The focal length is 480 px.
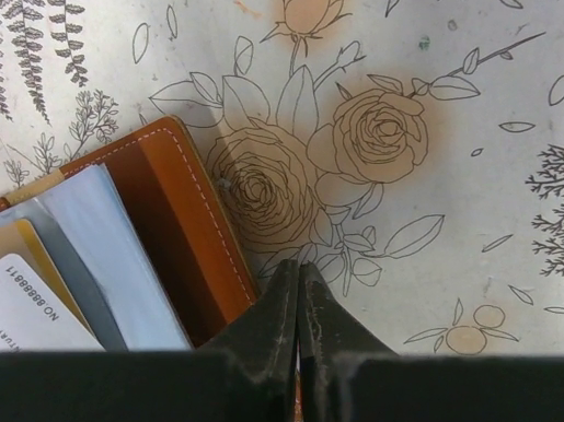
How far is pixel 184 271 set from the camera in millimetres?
145

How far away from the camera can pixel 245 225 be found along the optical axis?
15.4 centimetres

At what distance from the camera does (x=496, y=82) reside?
113mm

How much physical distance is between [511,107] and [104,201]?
110mm

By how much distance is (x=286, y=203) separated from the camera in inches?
5.74

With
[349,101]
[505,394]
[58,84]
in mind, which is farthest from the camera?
[58,84]

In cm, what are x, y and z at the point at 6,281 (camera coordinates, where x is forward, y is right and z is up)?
(15.4, -8.8, -2.3)

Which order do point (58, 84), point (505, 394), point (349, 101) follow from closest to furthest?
1. point (505, 394)
2. point (349, 101)
3. point (58, 84)

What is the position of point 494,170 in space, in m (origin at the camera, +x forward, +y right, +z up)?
(0.120, 0.055, 0.011)

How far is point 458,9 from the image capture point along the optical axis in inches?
4.35

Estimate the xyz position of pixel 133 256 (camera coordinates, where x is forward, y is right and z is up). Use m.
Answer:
(0.139, -0.043, -0.013)

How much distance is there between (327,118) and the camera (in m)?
0.132

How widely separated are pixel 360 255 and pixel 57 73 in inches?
4.60

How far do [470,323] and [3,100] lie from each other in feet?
0.579

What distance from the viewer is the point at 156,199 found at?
14.0 cm

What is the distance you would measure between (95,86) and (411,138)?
0.337ft

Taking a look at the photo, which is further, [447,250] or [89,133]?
[89,133]

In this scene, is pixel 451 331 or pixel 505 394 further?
pixel 451 331

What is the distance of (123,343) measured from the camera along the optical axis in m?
0.157

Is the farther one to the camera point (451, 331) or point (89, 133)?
point (89, 133)

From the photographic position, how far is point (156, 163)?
0.137 m

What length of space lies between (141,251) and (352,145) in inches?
2.68

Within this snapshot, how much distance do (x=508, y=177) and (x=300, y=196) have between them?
5.8 centimetres
